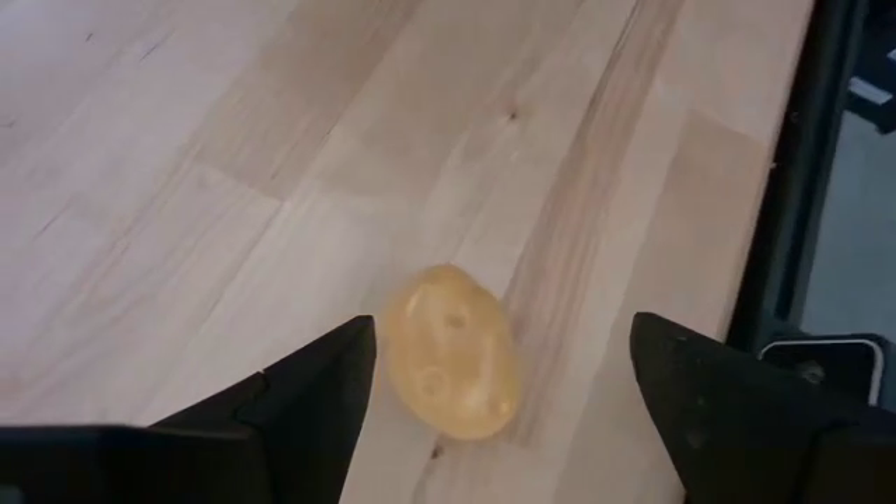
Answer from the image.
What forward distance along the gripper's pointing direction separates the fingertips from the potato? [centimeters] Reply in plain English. I'd say 2.6 centimeters.
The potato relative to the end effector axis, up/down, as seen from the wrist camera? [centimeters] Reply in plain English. Nudge it 2.0 centimeters down.
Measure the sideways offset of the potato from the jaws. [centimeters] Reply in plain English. It's 1.1 centimeters to the left.
